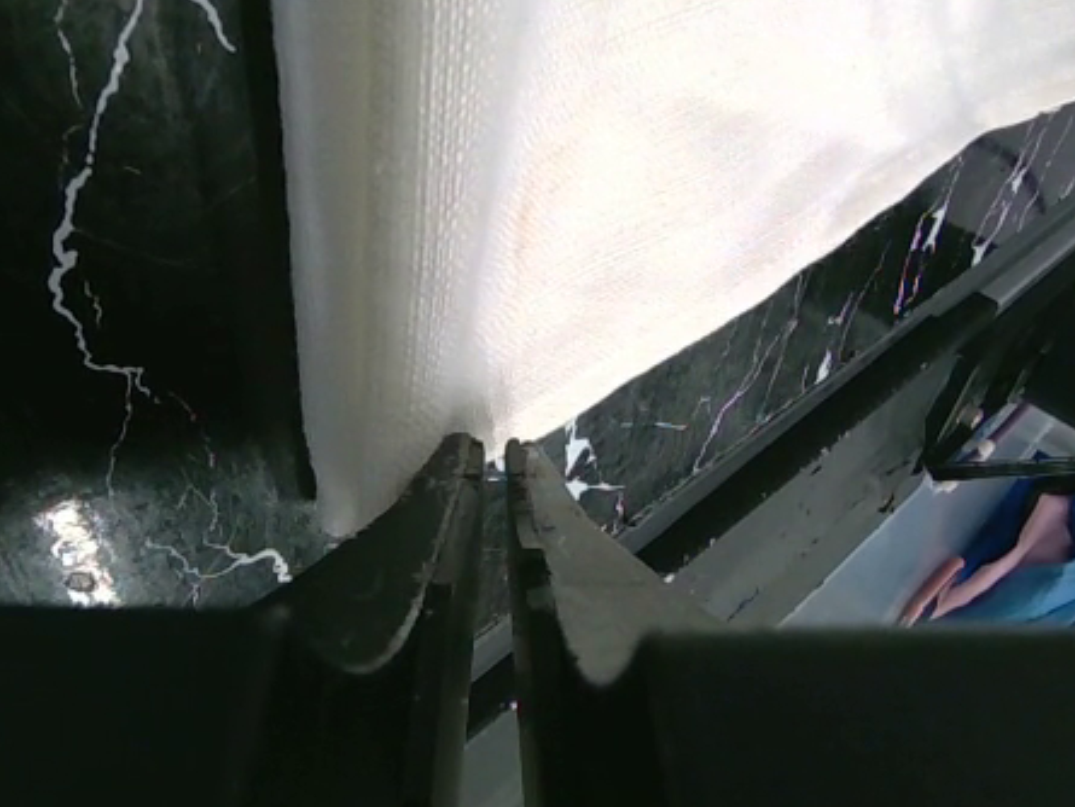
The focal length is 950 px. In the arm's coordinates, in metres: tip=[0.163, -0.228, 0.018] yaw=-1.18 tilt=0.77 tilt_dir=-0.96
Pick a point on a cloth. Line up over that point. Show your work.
Cloth: at (634, 18)
Going straight down, the gripper lands at: (471, 442)
Gap right in the picture ≈ 0.037 m
Gap up in the picture ≈ 0.058 m
Picture right, in the arm's axes = (cos(yaw), sin(yaw)) = (cos(-1.18), sin(-1.18)) = (0.381, -0.925)
Picture up, in the arm's axes = (-sin(yaw), cos(yaw)) = (0.925, 0.381)
Move = gap right × picture right + gap up × picture up = 0.037 × (0.381, -0.925) + 0.058 × (0.925, 0.381) = (0.068, -0.012) m
Target = tip + move = (0.163, -0.228) + (0.068, -0.012) = (0.231, -0.240) m
Distance to move = √(0.068² + (-0.012)²) = 0.069 m
Lined up already (within 0.02 m)? 0.069 ≥ 0.02, so no
